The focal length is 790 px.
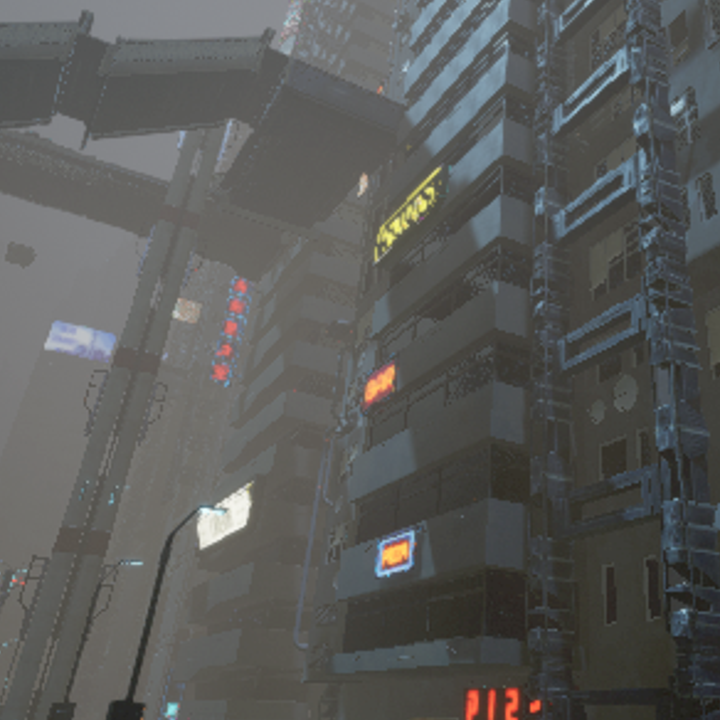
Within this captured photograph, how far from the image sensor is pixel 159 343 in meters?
45.5

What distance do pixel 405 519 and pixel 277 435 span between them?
25739 mm

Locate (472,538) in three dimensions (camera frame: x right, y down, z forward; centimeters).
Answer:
(285, 421, 1990)

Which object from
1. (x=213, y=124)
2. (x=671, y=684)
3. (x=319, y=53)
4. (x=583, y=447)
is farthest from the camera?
(x=319, y=53)

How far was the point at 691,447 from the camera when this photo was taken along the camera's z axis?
600 inches

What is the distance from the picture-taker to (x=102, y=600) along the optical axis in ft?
284

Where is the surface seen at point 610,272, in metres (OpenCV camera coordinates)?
(7.35, -2.56, 22.15)

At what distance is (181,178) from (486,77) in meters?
27.1

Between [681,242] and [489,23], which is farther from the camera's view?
[489,23]

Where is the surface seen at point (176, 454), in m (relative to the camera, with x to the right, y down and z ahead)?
(-15.07, 7.47, 74.40)

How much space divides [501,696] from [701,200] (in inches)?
551

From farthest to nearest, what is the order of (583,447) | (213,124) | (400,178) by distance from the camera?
(213,124), (400,178), (583,447)

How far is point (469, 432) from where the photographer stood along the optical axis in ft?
69.8

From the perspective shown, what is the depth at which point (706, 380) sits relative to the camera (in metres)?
19.5

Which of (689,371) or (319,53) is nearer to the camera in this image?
(689,371)

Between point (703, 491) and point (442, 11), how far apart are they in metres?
26.0

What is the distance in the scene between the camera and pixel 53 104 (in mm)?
33099

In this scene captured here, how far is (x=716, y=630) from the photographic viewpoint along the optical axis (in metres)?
14.1

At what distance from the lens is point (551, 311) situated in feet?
68.7

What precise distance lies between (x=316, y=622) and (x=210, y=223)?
28350mm

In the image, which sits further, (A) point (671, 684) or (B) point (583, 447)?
(B) point (583, 447)

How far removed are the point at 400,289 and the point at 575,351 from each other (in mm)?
9880

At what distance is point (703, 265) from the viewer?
61.8 feet
